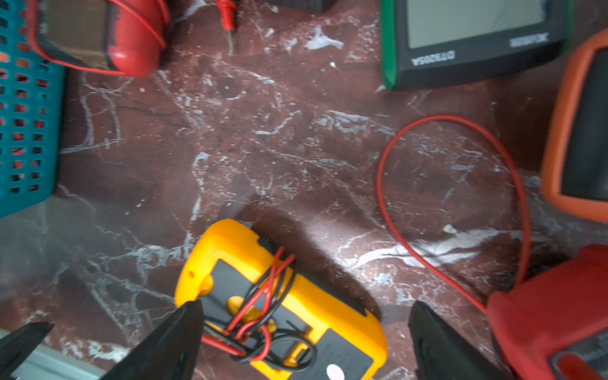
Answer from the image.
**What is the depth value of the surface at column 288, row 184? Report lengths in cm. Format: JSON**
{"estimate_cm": 17}

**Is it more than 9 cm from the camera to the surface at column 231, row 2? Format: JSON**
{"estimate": true}

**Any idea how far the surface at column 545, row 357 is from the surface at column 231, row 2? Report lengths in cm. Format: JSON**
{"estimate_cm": 25}

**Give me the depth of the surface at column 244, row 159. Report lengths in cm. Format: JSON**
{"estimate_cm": 18}

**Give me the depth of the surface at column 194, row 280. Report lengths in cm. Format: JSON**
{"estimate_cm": 15}

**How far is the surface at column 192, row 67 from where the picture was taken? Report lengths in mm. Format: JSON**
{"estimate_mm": 176}

